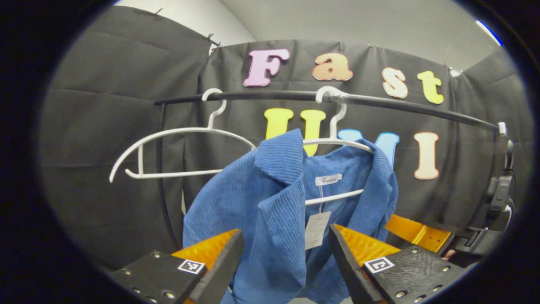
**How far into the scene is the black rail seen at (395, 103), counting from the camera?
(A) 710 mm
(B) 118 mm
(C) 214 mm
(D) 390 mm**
C

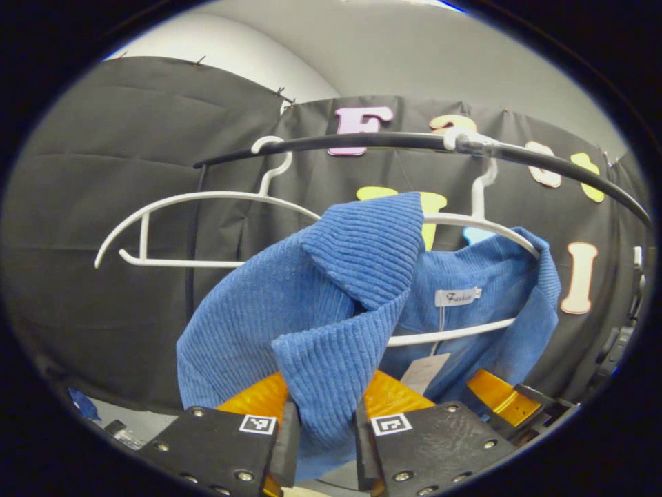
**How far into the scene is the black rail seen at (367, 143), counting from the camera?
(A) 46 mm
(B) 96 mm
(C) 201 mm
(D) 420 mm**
C

